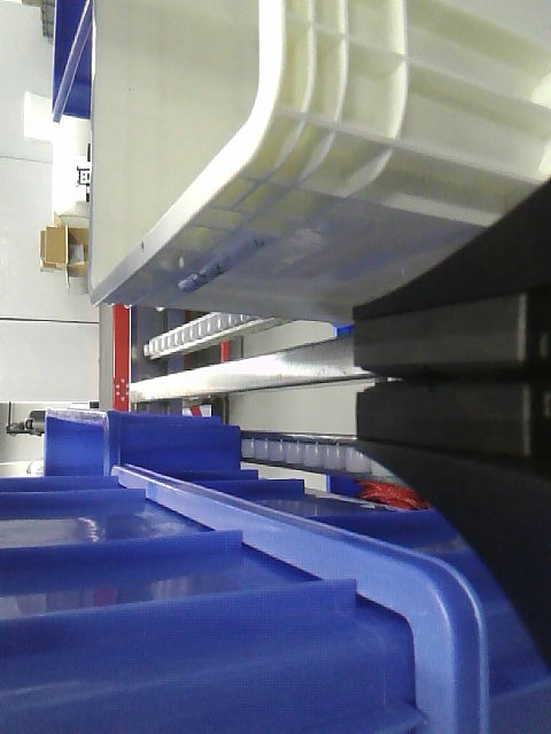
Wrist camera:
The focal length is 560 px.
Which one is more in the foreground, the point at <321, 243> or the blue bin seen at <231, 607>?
The blue bin seen at <231, 607>.
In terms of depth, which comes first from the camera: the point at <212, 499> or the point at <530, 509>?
The point at <530, 509>.
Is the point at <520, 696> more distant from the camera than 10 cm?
Yep.
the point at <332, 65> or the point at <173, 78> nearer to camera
The point at <332, 65>.
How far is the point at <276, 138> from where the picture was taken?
18.1 cm.
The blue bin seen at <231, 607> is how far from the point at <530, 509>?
14.6 cm.
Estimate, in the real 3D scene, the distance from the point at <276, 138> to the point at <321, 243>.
10.3 cm.
